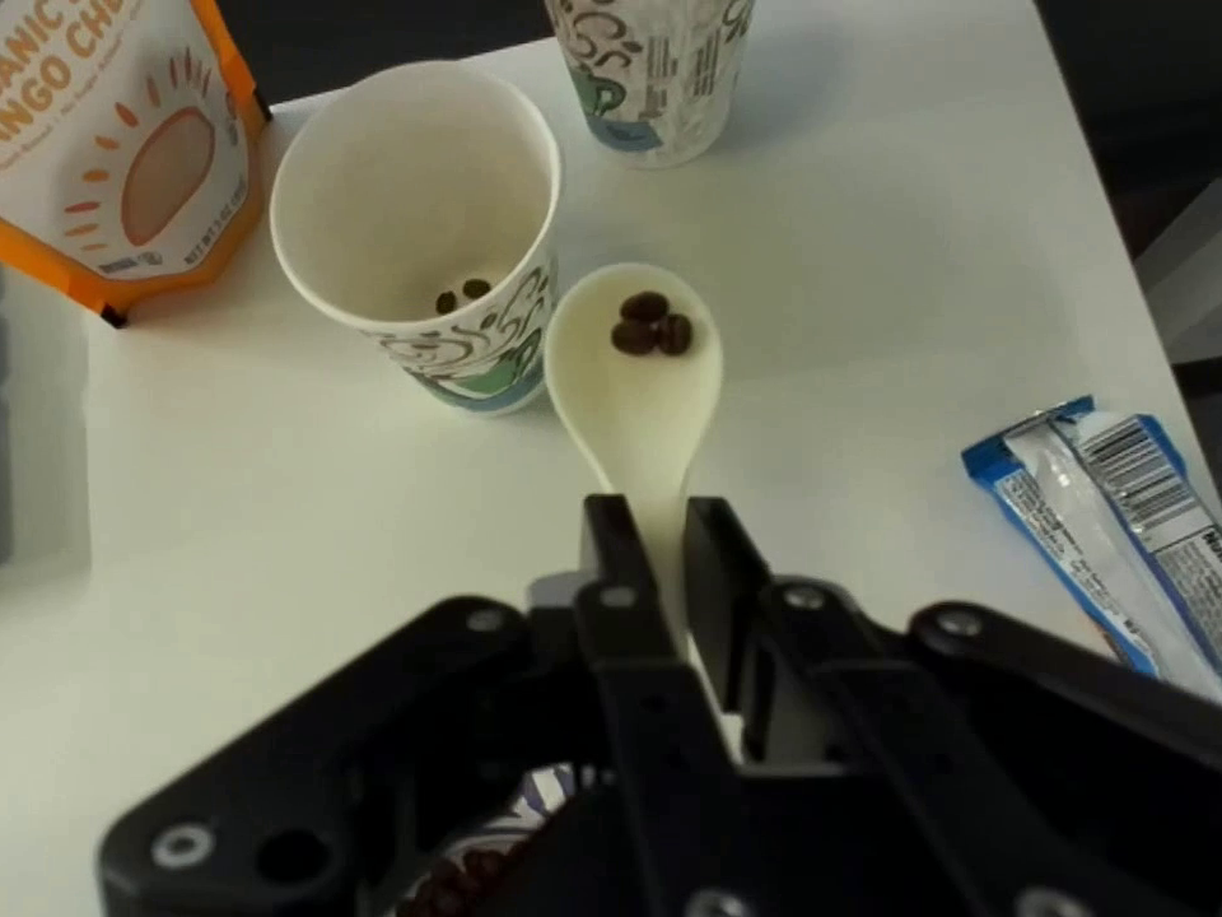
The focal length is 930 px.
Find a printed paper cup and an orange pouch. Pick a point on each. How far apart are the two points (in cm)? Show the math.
Printed paper cup: at (497, 344), depth ≈ 29.1 cm
Orange pouch: at (82, 142), depth ≈ 31.8 cm
Gap across the image ≈ 15.8 cm
Depth gap = 31.8 - 29.1 = 2.7 cm
Straight-line distance = √(gap across the image² + depth gap²) = √(15.8² + 2.7²) = 16.0 cm
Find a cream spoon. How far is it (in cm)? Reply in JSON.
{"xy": [637, 422], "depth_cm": 19.0}
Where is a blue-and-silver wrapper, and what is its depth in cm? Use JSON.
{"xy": [1144, 549], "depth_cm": 28.1}
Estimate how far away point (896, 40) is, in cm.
37.5
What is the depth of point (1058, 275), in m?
0.336
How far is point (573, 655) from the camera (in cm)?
12.2
